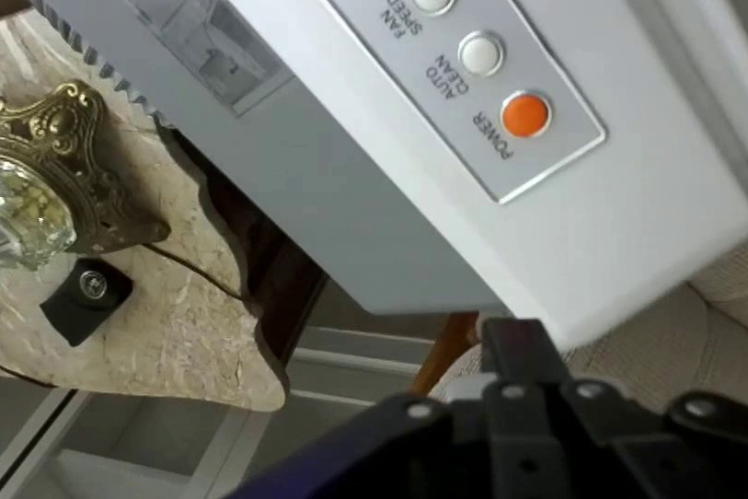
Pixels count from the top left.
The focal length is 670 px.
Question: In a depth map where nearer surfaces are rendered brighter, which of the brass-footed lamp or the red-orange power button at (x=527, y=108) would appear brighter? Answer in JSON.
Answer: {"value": "the red-orange power button"}

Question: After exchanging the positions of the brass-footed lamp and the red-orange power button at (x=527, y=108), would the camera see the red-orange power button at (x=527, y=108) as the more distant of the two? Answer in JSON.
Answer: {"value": "yes"}

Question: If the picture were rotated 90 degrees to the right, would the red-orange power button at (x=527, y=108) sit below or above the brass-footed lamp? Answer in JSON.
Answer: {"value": "below"}

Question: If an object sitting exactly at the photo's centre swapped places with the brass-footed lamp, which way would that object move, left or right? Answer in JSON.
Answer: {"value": "left"}

